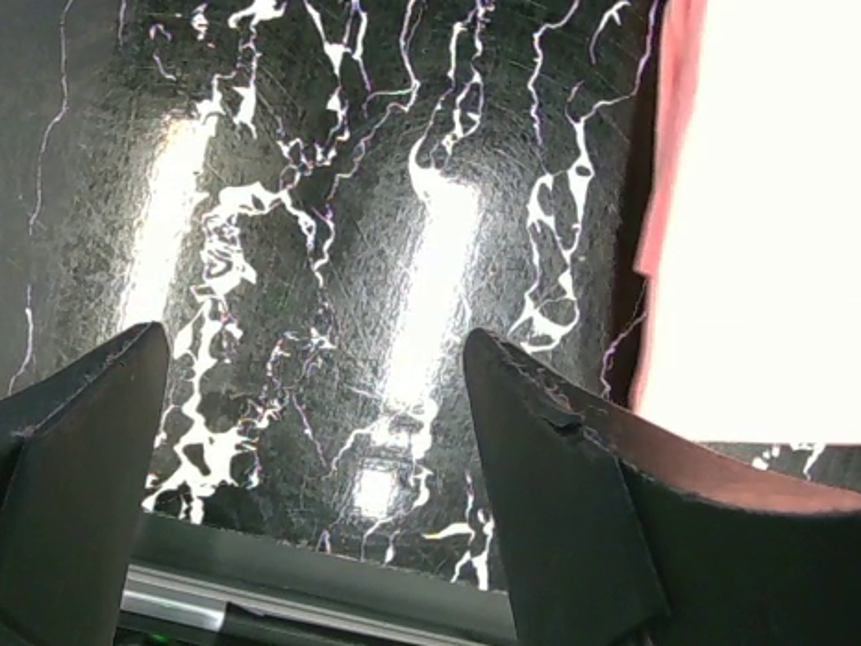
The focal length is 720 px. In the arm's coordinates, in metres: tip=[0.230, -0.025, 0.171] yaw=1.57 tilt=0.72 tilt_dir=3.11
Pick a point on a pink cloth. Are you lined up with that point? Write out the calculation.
Pink cloth: pixel (776, 254)
Where the gripper would land if lowered straight down: (309, 247)
Error right in the picture ≈ 0.189 m
Error up in the picture ≈ 0.003 m
Picture right, in the arm's axes = (cos(yaw), sin(yaw)) = (cos(1.57), sin(1.57)) = (0.001, 1.000)
Picture up, in the arm's axes = (-sin(yaw), cos(yaw)) = (-1.000, 0.001)
Move = error right * picture right + error up * picture up = 0.189 * (0.001, 1.000) + 0.003 * (-1.000, 0.001) = (-0.003, 0.189) m
New position = tip + move = (0.230, -0.025) + (-0.003, 0.189) = (0.227, 0.164) m
Length of the move = sqrt((-0.003)^2 + 0.189^2) = 0.189 m
Lined up (within 0.02 m)? 0.189 >= 0.02, so no
